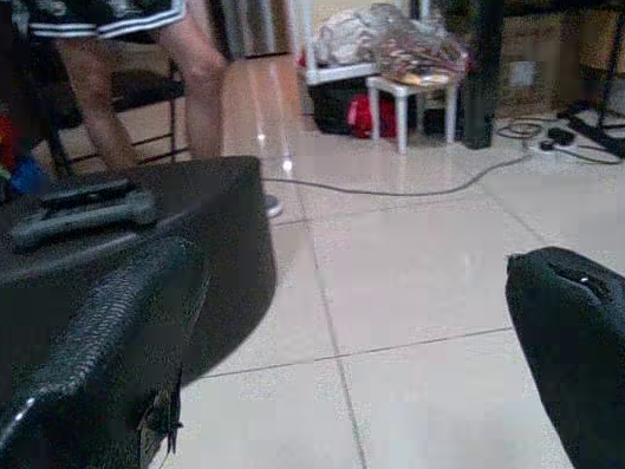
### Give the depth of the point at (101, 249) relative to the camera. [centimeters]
72.5cm

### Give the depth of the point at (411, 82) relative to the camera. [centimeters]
161.4cm

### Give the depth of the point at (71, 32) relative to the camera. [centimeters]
109.1cm

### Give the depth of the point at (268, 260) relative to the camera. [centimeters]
104.0cm

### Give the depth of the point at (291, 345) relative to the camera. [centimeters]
95.9cm

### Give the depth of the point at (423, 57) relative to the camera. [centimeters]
159.1cm

